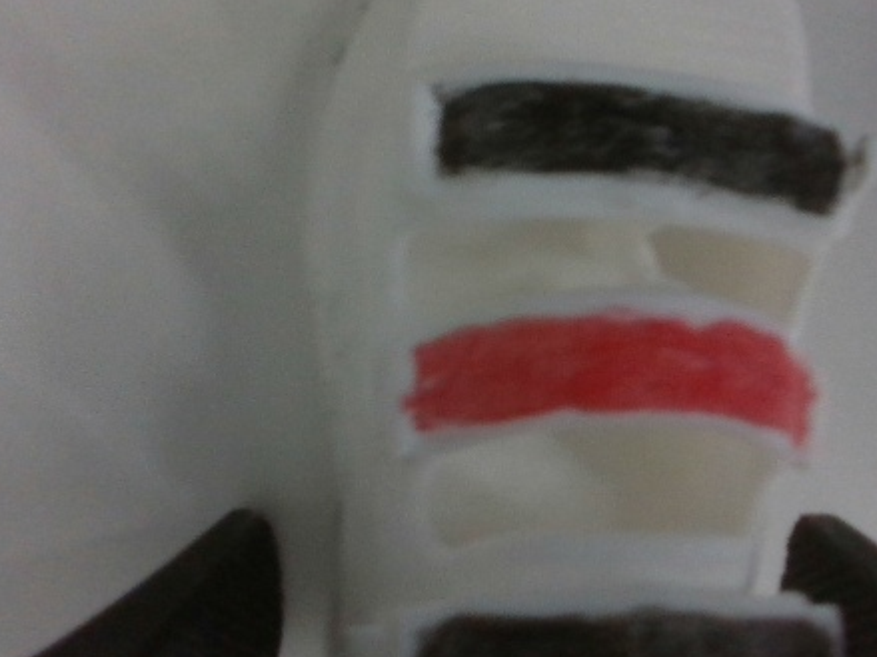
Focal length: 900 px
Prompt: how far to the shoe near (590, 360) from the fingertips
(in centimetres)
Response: roughly 5.4 cm

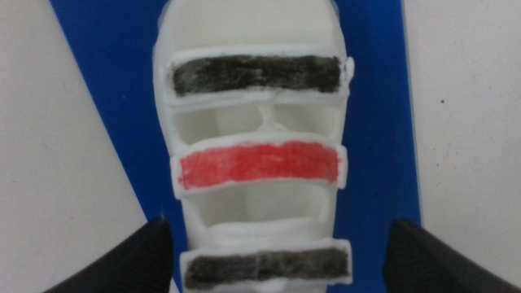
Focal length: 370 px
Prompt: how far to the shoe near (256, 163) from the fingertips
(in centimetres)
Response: roughly 4.1 cm

